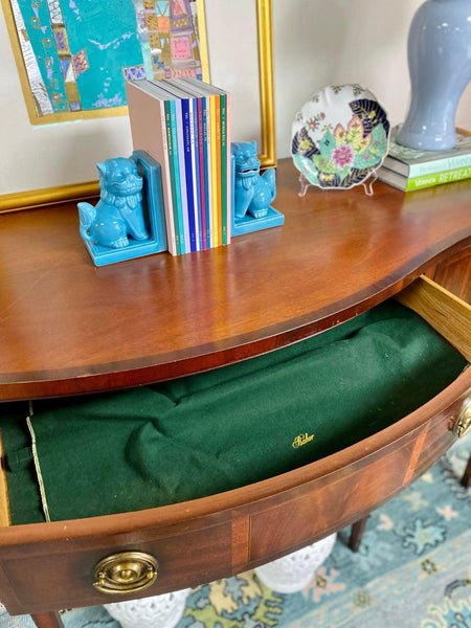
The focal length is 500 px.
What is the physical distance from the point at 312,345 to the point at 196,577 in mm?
368

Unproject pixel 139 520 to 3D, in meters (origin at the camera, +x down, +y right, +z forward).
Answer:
(0.19, -0.09, 0.46)

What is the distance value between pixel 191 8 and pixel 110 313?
22.1 inches

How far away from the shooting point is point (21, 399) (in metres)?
0.54

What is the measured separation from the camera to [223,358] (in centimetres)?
58

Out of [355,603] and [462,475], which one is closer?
[355,603]

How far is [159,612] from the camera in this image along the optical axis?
0.86 meters

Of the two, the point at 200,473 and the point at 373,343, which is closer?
the point at 200,473

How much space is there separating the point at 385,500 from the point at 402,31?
3.23 ft

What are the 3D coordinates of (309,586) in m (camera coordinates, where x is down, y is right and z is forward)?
(0.54, 0.15, 0.99)

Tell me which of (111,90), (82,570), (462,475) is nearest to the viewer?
(82,570)

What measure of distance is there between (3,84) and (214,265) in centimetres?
43

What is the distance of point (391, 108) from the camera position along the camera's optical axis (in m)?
1.19

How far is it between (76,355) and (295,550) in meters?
0.34

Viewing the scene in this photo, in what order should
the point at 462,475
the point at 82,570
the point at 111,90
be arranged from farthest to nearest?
the point at 462,475, the point at 111,90, the point at 82,570

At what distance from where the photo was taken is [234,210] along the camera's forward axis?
802 millimetres

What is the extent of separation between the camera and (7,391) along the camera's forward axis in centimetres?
53

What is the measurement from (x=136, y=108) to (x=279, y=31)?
1.37ft

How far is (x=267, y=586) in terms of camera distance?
0.99 metres

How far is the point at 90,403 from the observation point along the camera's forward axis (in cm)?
68

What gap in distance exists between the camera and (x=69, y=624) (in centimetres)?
93

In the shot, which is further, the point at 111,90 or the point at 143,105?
the point at 111,90

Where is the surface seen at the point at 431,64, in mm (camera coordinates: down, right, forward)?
(-442, 348, 889)
